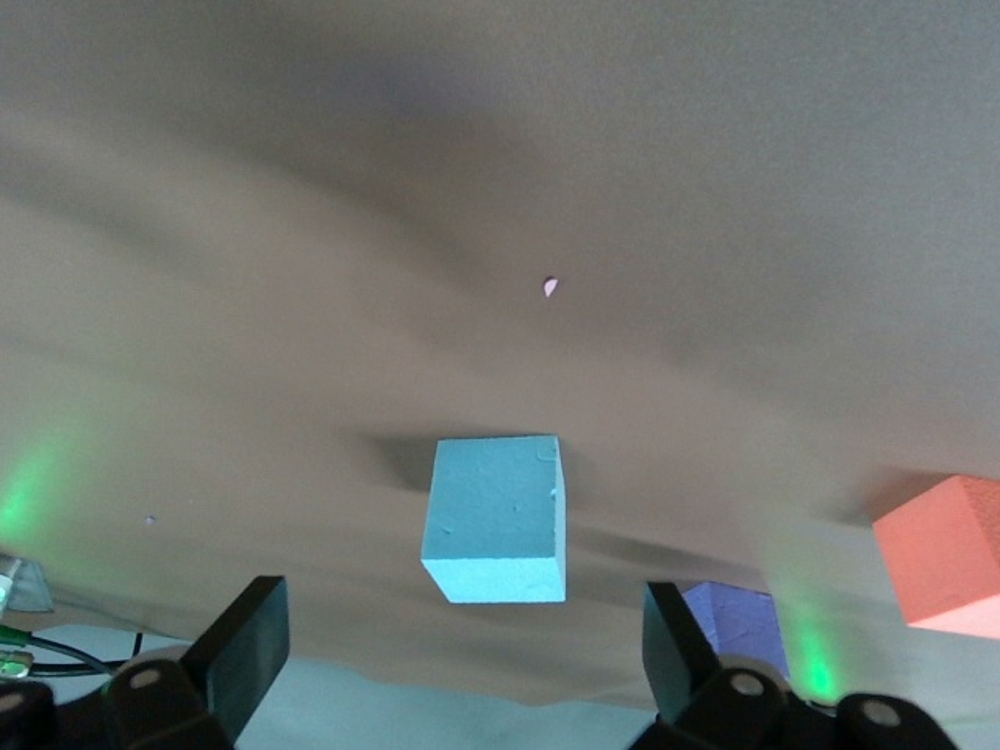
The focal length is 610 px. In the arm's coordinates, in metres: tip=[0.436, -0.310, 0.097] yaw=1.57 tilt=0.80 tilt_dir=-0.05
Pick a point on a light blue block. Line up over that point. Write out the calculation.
Light blue block: pixel (494, 532)
Where the gripper would land: (488, 327)
Offset right in the picture ≈ 0.002 m
Offset up in the picture ≈ -0.080 m
Picture right, in the arm's axes = (cos(yaw), sin(yaw)) = (cos(1.57), sin(1.57)) = (0.001, 1.000)
Picture up, in the arm's axes = (-sin(yaw), cos(yaw)) = (-1.000, 0.001)
Move = offset right × picture right + offset up × picture up = 0.002 × (0.001, 1.000) + (-0.080) × (-1.000, 0.001) = (0.080, 0.002) m
Goal = tip + move = (0.436, -0.310) + (0.080, 0.002) = (0.516, -0.308) m
Length of the move = √(0.080² + 0.002²) = 0.080 m
Lined up to begin with (within 0.02 m)? 0.080 ≥ 0.02, so no
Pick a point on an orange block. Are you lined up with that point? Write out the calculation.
Orange block: pixel (939, 539)
Where the gripper would land: (488, 327)
Offset right in the picture ≈ 0.225 m
Offset up in the picture ≈ -0.122 m
Picture right, in the arm's axes = (cos(yaw), sin(yaw)) = (cos(1.57), sin(1.57)) = (0.001, 1.000)
Picture up, in the arm's axes = (-sin(yaw), cos(yaw)) = (-1.000, 0.001)
Move = offset right × picture right + offset up × picture up = 0.225 × (0.001, 1.000) + (-0.122) × (-1.000, 0.001) = (0.122, 0.225) m
Goal = tip + move = (0.436, -0.310) + (0.122, 0.225) = (0.558, -0.085) m
Length of the move = √(0.122² + 0.225²) = 0.256 m
Lined up (within 0.02 m)? 0.256 ≥ 0.02, so no
